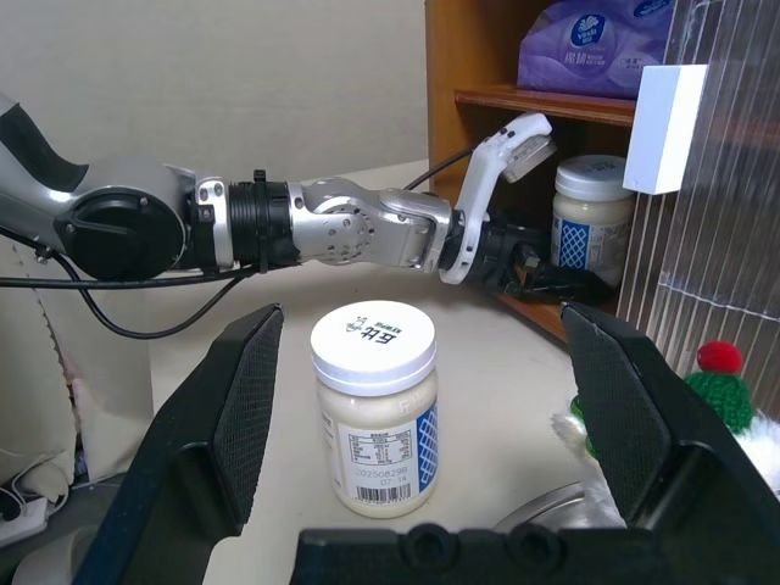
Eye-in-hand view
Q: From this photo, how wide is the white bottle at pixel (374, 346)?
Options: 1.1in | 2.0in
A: 2.0in
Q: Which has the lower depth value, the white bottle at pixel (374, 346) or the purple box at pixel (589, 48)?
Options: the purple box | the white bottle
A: the white bottle
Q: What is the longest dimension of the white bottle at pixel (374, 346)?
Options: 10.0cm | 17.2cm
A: 10.0cm
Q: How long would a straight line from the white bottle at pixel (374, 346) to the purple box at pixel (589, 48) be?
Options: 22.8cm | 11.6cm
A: 22.8cm
